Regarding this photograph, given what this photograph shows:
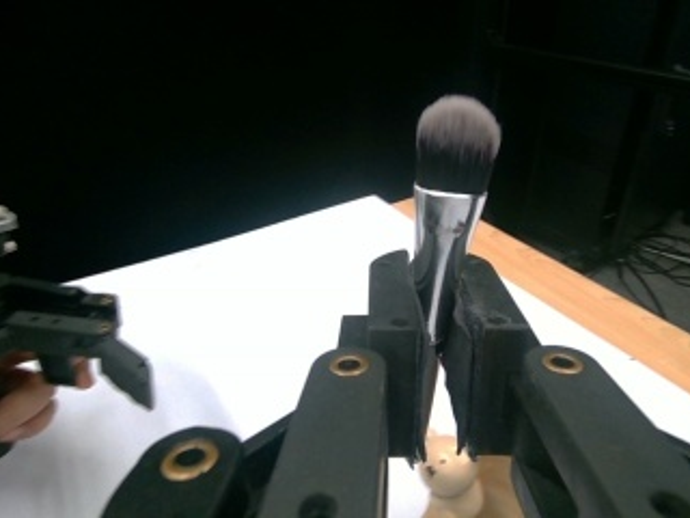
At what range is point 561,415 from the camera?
55mm

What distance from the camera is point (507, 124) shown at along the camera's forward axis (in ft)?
4.56

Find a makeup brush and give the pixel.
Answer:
(447, 206)

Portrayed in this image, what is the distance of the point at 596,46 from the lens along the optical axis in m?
1.25

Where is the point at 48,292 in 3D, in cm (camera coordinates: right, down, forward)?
(-16.4, 1.9, 27.3)

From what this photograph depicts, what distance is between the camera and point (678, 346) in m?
0.41

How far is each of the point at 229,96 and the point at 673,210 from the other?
1.75 metres

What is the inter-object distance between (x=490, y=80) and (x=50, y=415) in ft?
4.22

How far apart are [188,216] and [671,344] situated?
31.58 inches

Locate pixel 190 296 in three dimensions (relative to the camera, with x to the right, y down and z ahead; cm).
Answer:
(-15.3, 3.8, 48.4)

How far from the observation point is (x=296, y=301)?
18.58 inches

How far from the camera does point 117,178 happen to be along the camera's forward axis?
0.82m

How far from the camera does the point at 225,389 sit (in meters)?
0.38

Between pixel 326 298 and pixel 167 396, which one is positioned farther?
pixel 326 298

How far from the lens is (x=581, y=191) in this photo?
144.2 cm

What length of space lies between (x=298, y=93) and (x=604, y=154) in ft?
3.14

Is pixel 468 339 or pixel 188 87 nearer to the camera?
pixel 468 339

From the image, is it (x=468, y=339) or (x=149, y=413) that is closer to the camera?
(x=468, y=339)
